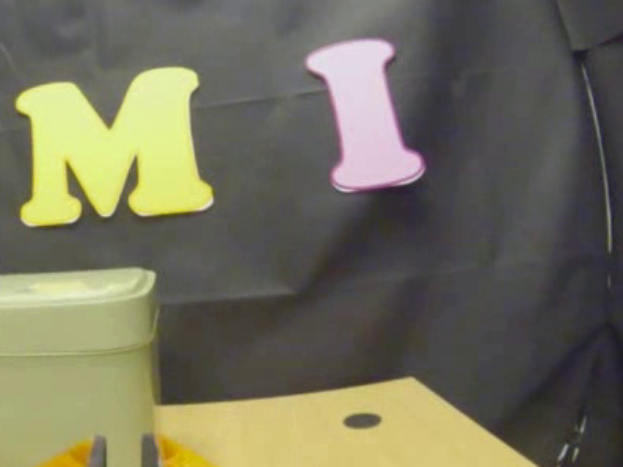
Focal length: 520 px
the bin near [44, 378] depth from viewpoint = 334 mm
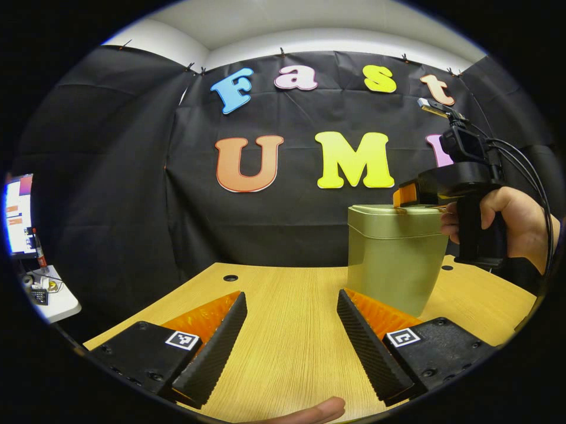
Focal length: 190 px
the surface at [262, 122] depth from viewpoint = 763 mm
